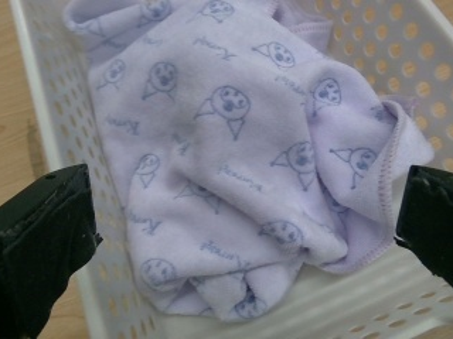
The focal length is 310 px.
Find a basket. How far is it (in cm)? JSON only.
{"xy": [395, 38], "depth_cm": 18.4}
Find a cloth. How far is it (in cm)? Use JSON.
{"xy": [258, 146], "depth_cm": 16.8}
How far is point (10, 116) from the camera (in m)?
0.242
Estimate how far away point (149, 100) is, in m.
0.193
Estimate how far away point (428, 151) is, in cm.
16.8
